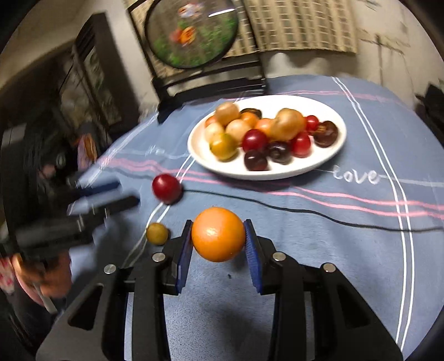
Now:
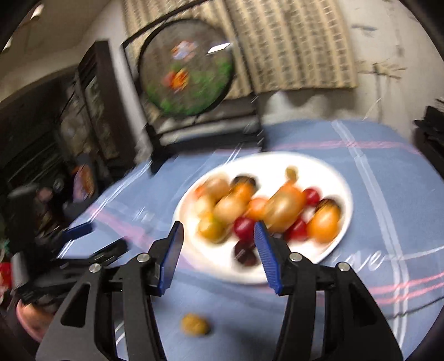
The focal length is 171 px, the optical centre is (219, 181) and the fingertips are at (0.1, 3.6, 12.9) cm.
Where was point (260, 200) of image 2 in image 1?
[266, 120]
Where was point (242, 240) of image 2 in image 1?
[251, 149]
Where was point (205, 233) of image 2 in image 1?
[216, 147]
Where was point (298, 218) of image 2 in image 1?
[300, 133]
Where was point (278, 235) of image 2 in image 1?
[283, 146]
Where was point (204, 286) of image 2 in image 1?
[217, 194]
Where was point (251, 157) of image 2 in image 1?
[255, 97]
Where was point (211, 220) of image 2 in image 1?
[222, 139]
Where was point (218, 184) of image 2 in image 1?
[227, 108]
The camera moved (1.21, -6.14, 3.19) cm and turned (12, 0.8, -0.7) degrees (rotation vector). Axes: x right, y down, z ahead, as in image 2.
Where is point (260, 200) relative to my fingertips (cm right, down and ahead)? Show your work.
In image 1: (266, 120)
Lens distortion: too large to triangulate
Estimated depth ~ 21.4 cm
Right of the camera = (x - centre x) * depth / focal length = (260 - 219) * 21.4 / 171 = 5.1 cm
Down from the camera = (y - centre y) * depth / focal length = (200 - 181) * 21.4 / 171 = 2.4 cm
From the fingertips = (right, down, depth) - fingertips = (5.1, 2.4, 21.4) - (0.1, 3.6, 12.9) = (5.0, -1.2, 8.5) cm
Between the fingers? no
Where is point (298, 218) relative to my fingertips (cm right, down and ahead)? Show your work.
In image 1: (300, 133)
Lens distortion: too large to triangulate
Estimated depth ~ 17.7 cm
Right of the camera ~ 9.0 cm
Down from the camera ~ 4.2 cm
From the fingertips = (right, down, depth) - fingertips = (9.0, 4.2, 17.7) - (0.1, 3.6, 12.9) = (8.9, 0.6, 4.8) cm
Between the fingers? no
